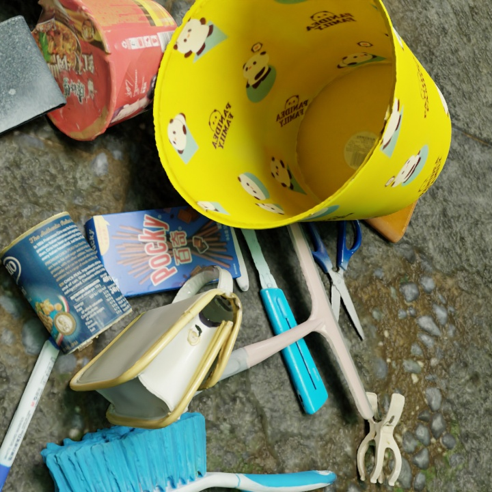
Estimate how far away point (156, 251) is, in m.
0.640
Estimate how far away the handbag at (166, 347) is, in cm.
55.9
